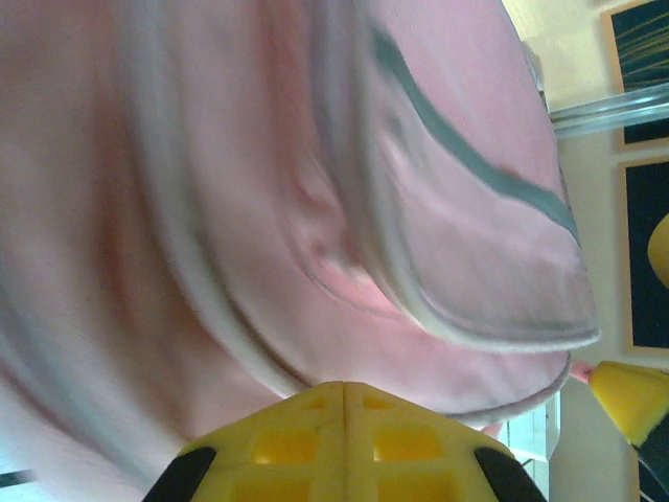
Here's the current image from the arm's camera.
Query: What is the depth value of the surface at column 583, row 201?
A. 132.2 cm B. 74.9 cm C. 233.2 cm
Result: B
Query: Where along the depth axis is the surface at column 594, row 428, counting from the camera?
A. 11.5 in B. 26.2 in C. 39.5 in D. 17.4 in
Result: B
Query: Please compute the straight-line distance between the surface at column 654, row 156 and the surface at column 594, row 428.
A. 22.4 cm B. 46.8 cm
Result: B
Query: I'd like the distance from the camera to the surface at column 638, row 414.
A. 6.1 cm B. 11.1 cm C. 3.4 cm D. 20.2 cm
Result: D
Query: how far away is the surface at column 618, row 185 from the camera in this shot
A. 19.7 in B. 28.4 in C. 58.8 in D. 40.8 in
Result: B
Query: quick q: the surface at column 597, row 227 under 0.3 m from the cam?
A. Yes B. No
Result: B
